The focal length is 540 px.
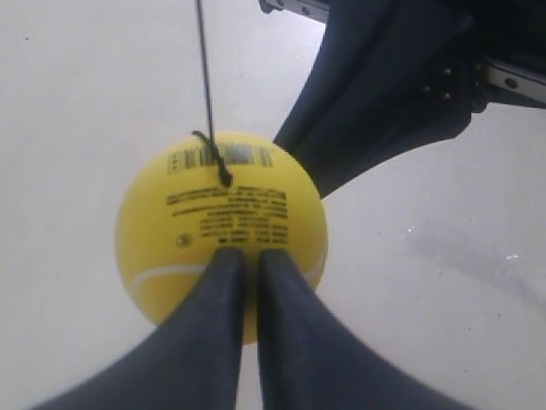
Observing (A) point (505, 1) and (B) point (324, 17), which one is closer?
(A) point (505, 1)

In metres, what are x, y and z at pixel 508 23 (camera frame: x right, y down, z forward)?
(0.069, -0.054, 0.159)

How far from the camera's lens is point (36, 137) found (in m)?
0.427

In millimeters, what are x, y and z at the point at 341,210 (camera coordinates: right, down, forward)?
(46, 4, 370)

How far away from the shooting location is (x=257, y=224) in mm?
126

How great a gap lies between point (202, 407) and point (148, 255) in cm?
7.1

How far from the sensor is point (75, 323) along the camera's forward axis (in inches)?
12.66

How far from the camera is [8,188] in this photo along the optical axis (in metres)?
0.393

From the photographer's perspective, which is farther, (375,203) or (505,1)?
(375,203)

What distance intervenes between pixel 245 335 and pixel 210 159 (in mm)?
43

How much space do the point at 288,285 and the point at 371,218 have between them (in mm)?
277

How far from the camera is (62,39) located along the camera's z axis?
52.0 centimetres

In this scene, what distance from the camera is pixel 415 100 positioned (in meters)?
0.172

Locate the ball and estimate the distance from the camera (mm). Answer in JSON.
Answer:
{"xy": [222, 235], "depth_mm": 123}

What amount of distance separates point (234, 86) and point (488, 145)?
0.209 metres

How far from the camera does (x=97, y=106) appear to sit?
451 mm

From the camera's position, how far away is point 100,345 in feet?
1.026

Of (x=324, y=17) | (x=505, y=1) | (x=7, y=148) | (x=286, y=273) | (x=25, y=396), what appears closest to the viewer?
(x=286, y=273)
